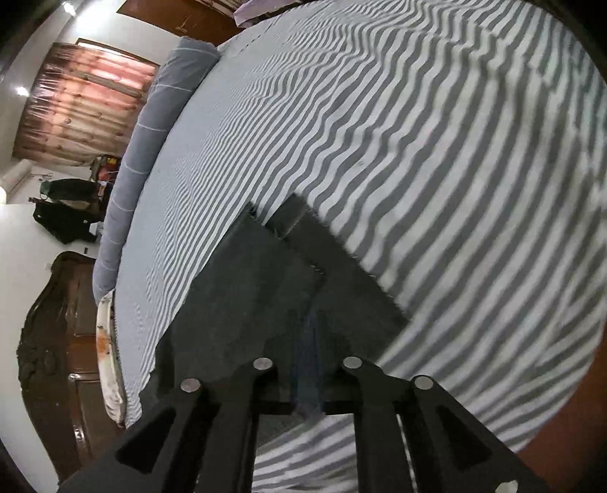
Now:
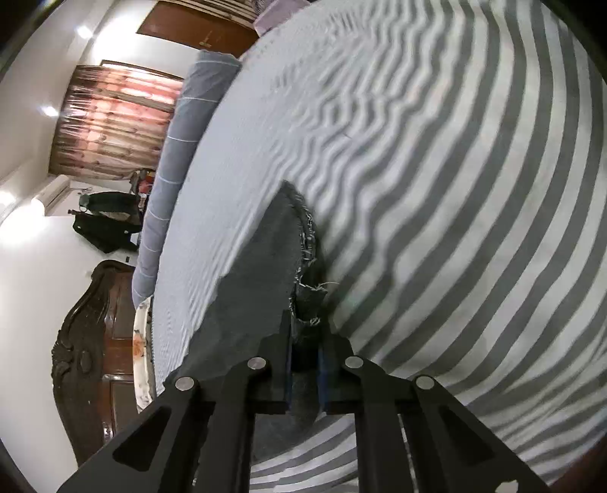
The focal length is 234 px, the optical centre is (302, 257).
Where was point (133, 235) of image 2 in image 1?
[92, 225]
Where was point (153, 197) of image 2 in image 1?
[118, 186]
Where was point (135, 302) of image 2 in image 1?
[96, 297]
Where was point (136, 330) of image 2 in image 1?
[99, 326]
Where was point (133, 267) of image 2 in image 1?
[92, 260]
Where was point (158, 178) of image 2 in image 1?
[124, 167]
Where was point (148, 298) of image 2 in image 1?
[110, 292]
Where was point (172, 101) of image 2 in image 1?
[139, 85]
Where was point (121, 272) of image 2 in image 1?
[80, 264]
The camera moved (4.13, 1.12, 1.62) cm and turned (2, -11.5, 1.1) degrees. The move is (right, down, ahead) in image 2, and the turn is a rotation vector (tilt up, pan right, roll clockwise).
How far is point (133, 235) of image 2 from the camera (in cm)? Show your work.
In image 1: (92, 225)
Lens distortion: too large to triangulate
Depth by eye ≈ 193.3 cm
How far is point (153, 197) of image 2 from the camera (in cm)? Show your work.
In image 1: (118, 186)
Lens distortion: too large to triangulate
Depth by eye ≈ 93.0 cm
